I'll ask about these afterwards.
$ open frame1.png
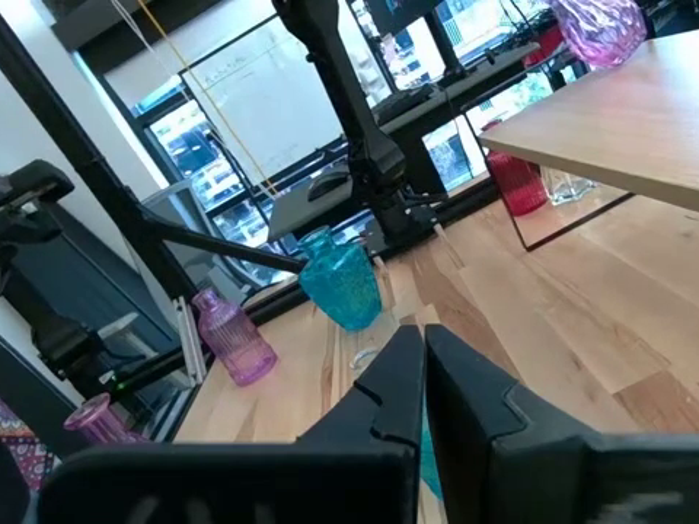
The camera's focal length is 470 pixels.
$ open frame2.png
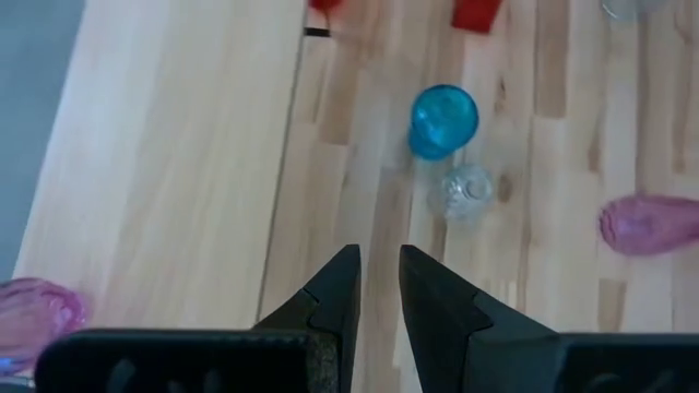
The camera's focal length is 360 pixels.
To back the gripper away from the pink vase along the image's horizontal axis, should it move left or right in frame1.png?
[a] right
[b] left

b

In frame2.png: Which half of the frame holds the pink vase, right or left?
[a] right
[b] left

a

